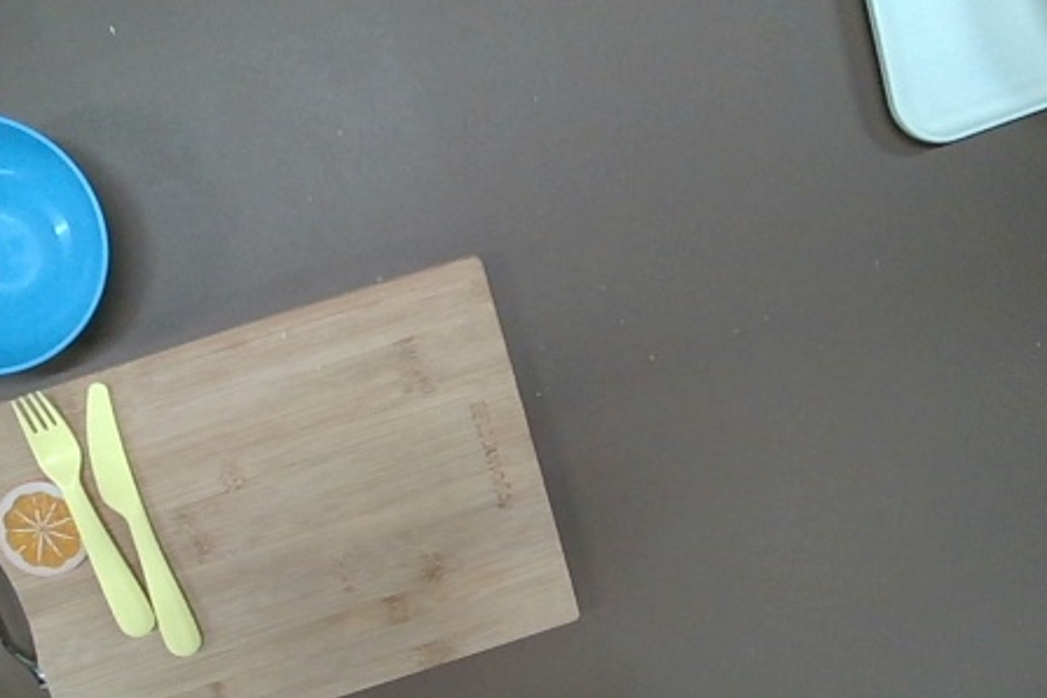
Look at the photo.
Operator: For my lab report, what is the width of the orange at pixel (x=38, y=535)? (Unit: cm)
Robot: 4.6 cm
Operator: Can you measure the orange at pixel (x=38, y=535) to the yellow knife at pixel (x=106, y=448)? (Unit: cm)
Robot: 6.6 cm
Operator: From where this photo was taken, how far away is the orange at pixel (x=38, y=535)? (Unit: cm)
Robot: 53.3 cm
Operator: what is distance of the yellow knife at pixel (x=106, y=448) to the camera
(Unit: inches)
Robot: 20.8 in
